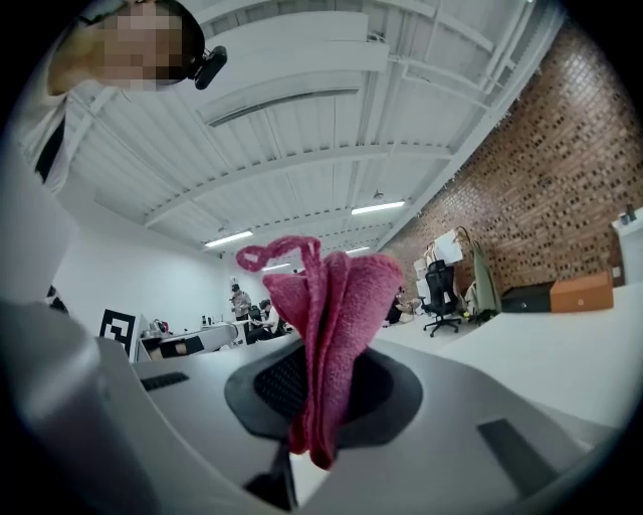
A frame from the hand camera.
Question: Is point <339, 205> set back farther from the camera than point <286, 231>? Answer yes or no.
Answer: No

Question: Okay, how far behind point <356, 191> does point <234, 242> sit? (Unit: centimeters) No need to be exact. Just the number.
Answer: 102

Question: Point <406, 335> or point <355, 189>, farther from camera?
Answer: point <355, 189>

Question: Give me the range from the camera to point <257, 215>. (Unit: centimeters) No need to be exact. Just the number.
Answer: 309

